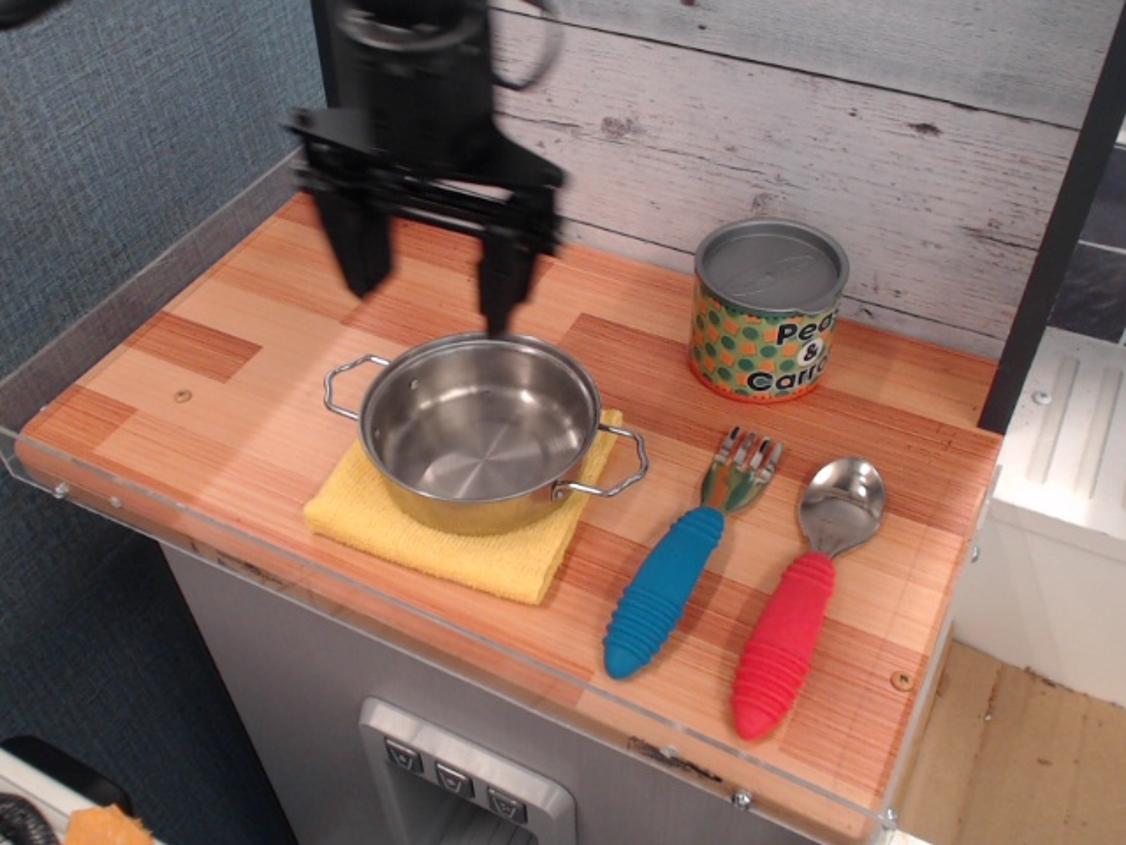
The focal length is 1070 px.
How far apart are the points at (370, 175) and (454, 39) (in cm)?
7.6
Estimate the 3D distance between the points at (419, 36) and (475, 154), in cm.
4.9
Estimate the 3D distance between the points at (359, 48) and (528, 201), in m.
0.074
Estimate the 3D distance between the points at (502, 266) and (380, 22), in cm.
8.8
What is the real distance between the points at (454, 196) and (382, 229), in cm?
4.8
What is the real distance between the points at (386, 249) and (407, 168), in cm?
6.7
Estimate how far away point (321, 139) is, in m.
0.369
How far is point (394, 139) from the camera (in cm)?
35.3
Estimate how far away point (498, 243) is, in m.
0.363
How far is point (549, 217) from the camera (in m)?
0.364
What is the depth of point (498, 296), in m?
0.381
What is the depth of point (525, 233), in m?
0.367
